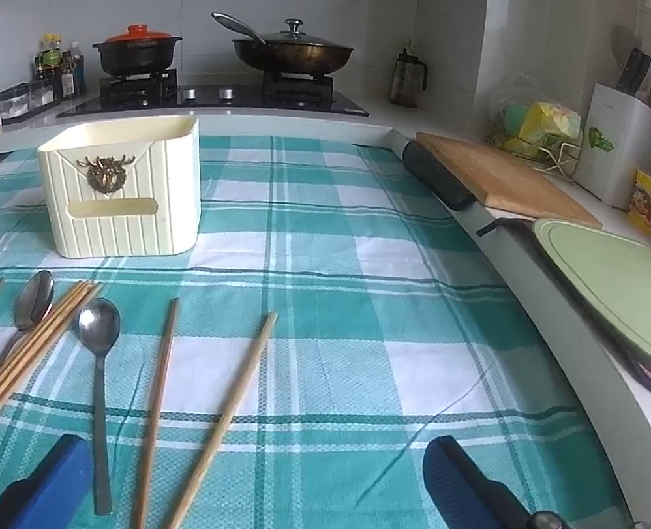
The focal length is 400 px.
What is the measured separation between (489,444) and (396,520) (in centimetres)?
9.5

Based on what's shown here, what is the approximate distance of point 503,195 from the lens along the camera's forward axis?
0.47 meters

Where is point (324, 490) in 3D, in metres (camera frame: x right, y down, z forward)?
(0.003, 0.130, 0.206)

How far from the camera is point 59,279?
337 mm

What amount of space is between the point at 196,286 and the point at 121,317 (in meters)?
0.08

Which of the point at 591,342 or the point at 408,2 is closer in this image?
the point at 591,342

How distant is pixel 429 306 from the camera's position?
0.38 metres

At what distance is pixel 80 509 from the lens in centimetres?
16.0

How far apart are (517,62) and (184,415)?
3.441ft

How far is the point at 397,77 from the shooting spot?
1212 millimetres

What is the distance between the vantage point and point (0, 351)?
9.68 inches

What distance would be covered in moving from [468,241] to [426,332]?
0.22 m

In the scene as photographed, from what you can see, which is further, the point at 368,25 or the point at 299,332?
the point at 368,25

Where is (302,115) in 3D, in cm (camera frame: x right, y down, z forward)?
(-4.0, -32.5, 82.9)

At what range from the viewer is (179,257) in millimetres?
395

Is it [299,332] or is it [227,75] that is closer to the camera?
[299,332]

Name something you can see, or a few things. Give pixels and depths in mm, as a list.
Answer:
- spoons (100, 338): 271 mm
- holder (123, 193): 349 mm

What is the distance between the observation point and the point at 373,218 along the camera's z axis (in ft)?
1.74
